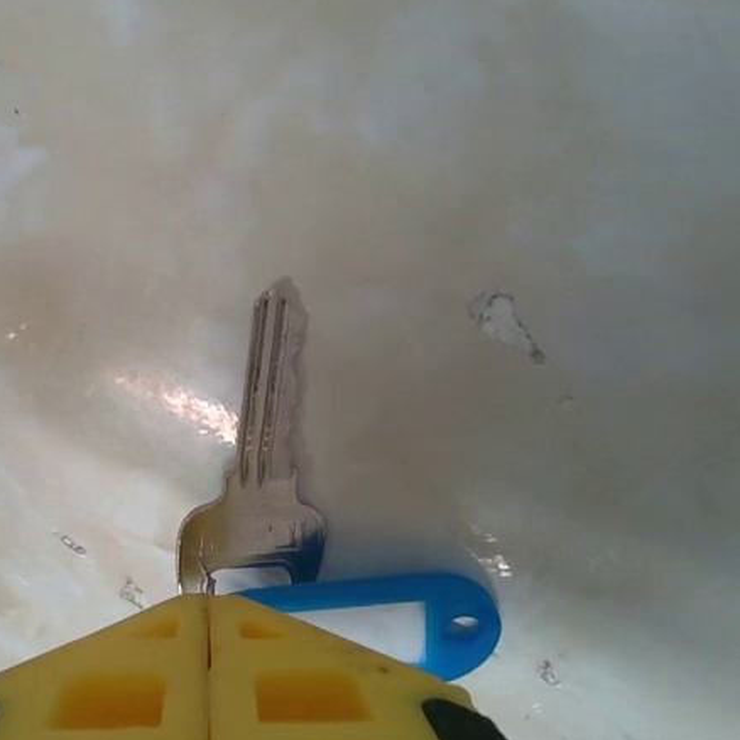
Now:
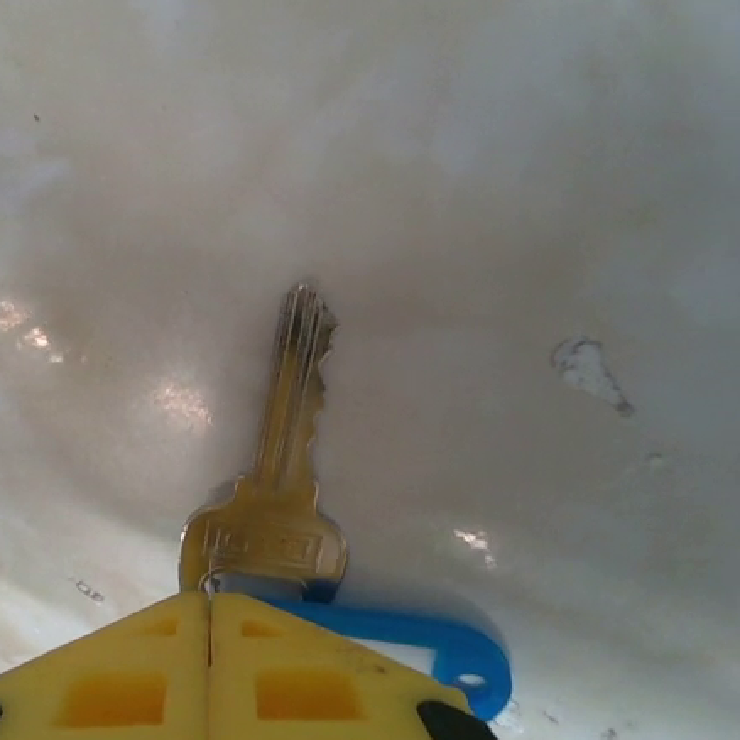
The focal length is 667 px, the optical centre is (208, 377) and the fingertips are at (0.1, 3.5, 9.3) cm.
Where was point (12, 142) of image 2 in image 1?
out of view
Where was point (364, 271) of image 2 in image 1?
[308, 240]
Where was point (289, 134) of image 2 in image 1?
[235, 118]
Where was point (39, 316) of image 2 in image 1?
[25, 292]
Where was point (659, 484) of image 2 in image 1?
[572, 424]
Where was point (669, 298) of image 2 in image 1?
[566, 251]
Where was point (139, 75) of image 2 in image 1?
[102, 69]
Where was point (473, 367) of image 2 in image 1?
[406, 324]
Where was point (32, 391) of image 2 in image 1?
[21, 361]
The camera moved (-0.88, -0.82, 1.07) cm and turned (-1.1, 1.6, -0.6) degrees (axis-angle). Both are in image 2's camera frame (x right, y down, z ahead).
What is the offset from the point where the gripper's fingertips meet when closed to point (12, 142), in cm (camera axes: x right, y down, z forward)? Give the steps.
Same point in image 1: out of view, so can't triangulate
Depth ≈ 9.4 cm
Right of the camera = (x - centre x) · depth / focal length = (12 - 208) · 9.4 / 667 = -2.8 cm
Down from the camera = (y - centre y) · depth / focal length = (142 - 377) · 9.4 / 667 = -3.3 cm
From the fingertips = (right, down, depth) - fingertips = (-2.8, -3.3, 9.4) - (0.1, 3.5, 9.3) = (-2.9, -6.8, 0.1) cm
Between the fingers? no
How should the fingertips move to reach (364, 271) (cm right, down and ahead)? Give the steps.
Same point in image 1: (308, 240)
Lens distortion: small
Without the rotation = (308, 240) rotated by (1.1, -1.6, 0.6) degrees = (291, 228)
Shift in x = 291 - 364 = -73 px
Pixels from centre = 291 - 208 = 83 px
Depth = (focal length · move right - pixels from centre · move ahead) / shift = (667 · (-0.88) - 83 · 1.07) / (-73) = (-586.96 - 88.81) / (-73) = -675.77 / (-73) = 9.3 cm
Right of the camera = (x - centre x) · depth / focal length = (364 - 208) · 9.3 / 667 = 2.2 cm
Down from the camera = (y - centre y) · depth / focal length = (271 - 377) · 9.3 / 667 = -1.5 cm
From the fingertips = (right, down, depth) - fingertips = (2.2, -1.5, 9.3) - (0.1, 3.5, 9.3) = (2.1, -5.0, 0.0) cm
Between the fingers? no
